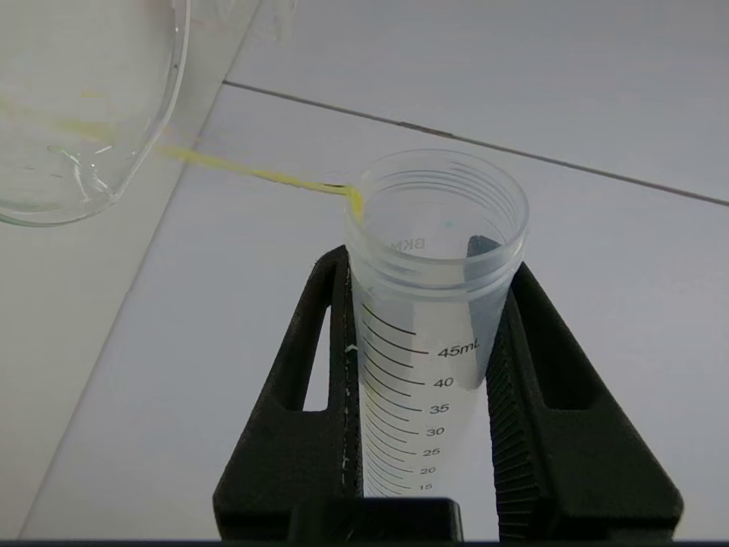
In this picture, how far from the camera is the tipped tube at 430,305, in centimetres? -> roughly 12.9 cm
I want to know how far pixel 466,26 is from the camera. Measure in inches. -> roughly 17.8 in
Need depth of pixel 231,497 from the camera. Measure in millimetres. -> roughly 94 mm
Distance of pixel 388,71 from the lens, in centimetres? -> roughly 42.8 cm
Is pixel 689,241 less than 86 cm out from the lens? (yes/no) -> yes
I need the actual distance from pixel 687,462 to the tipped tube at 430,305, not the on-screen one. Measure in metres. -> roughly 0.300 m
